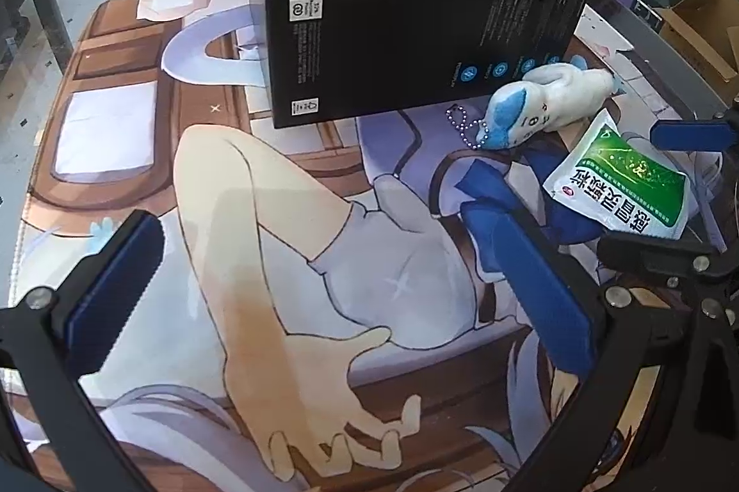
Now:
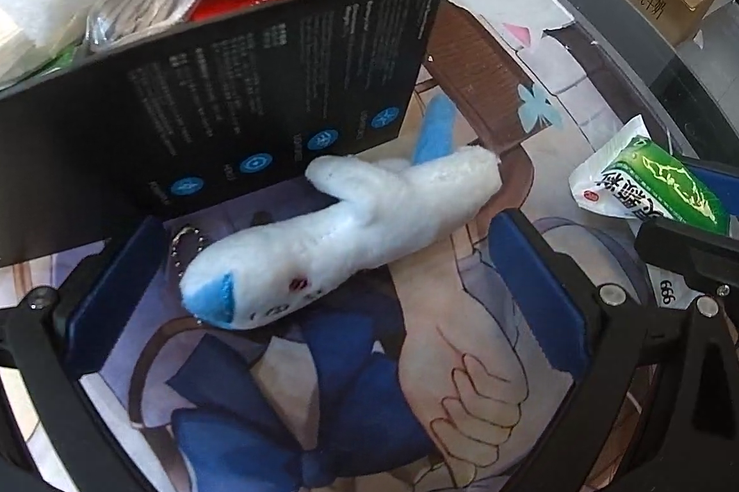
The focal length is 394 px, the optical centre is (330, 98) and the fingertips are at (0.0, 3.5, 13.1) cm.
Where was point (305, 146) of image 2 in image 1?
[521, 66]
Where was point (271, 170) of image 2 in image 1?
[503, 78]
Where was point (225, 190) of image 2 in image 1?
[479, 86]
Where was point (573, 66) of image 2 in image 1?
[634, 70]
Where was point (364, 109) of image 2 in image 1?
[548, 51]
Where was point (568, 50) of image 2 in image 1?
[631, 61]
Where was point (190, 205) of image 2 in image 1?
[461, 91]
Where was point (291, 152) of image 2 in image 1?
[515, 67]
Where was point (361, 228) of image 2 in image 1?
[565, 87]
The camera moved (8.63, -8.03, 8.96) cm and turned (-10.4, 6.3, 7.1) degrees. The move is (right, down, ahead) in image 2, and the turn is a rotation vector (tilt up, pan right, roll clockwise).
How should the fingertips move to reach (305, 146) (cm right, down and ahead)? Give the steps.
In image 1: (521, 66)
Lens distortion: large, but it mostly cancels out here
Corrected for the turn = (521, 66) rotated by (10.4, -6.3, -7.1) degrees = (466, -25)
Shift in y = -25 - 146 = -171 px
Pixels from centre = -25 - 98 = -123 px
Depth = (focal length · move down - pixels from centre · move ahead) / shift = (394 · (-8.03) - (-123) · 8.96) / (-171) = (-3163.82 - (-1102.08)) / (-171) = -2061.74 / (-171) = 12.1 cm
Right of the camera = (x - centre x) · depth / focal length = (305 - 330) · 12.1 / 394 = -0.8 cm
Down from the camera = (y - centre y) · depth / focal length = (146 - 98) · 12.1 / 394 = 1.5 cm
Offset = (right, down, depth) - fingertips = (-0.8, 1.5, 12.1) - (0.0, 3.5, 13.1) = (-0.8, -2.0, -1.0) cm
Between the fingers? no
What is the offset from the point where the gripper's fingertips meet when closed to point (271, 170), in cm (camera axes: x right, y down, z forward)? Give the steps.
In image 1: (503, 78)
Lens distortion: small
Corrected for the turn = (503, 78) rotated by (10.4, -6.3, -7.1) degrees = (450, -11)
Shift in y = -11 - 170 = -181 px
Pixels from centre = -11 - 98 = -109 px
Depth = (focal length · move down - pixels from centre · move ahead) / shift = (394 · (-8.03) - (-109) · 8.96) / (-181) = (-3163.82 - (-976.64)) / (-181) = -2187.18 / (-181) = 12.1 cm
Right of the camera = (x - centre x) · depth / focal length = (271 - 330) · 12.1 / 394 = -1.8 cm
Down from the camera = (y - centre y) · depth / focal length = (170 - 98) · 12.1 / 394 = 2.2 cm
Offset = (right, down, depth) - fingertips = (-1.8, 2.2, 12.1) - (0.0, 3.5, 13.1) = (-1.8, -1.3, -1.0) cm
Between the fingers? maybe
